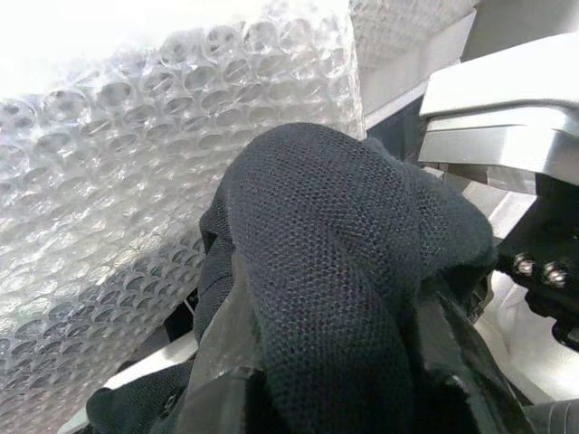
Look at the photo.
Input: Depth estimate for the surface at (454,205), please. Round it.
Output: Approx. 7 cm
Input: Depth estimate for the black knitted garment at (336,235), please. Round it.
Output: Approx. 6 cm
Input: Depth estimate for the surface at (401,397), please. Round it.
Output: Approx. 6 cm
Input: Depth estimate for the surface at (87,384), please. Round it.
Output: Approx. 17 cm
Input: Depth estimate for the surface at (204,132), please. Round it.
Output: Approx. 11 cm
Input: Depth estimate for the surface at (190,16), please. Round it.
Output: Approx. 8 cm
